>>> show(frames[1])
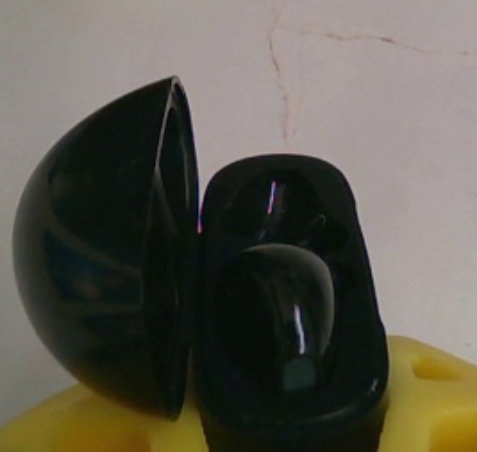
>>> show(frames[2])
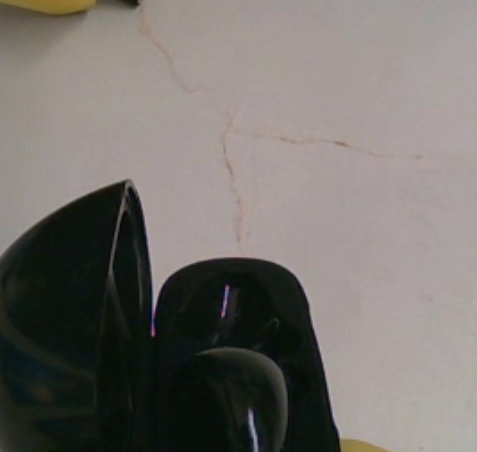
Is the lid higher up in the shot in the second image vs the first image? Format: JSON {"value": "no"}
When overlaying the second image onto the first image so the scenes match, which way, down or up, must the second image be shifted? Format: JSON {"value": "up"}
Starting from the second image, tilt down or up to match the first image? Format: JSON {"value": "down"}
